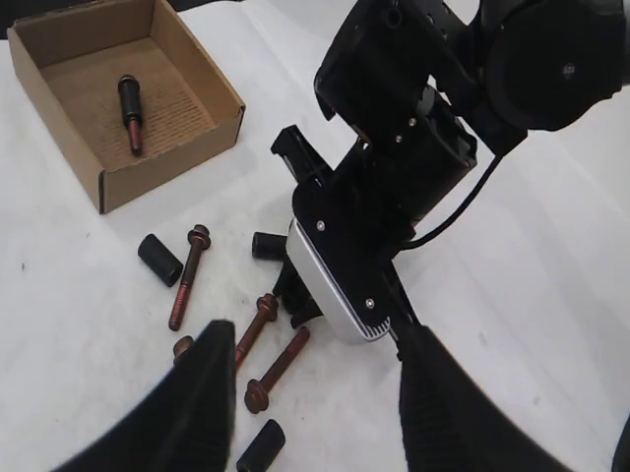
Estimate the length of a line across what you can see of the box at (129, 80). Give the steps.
Physical size ≈ 13.3 cm
Endpoints: (48, 129), (197, 40)
Apparent size = √((197 - 48)² + (129 - 40)²) = 174 px
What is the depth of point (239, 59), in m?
0.493
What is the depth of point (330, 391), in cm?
32.8
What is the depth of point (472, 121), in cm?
24.2
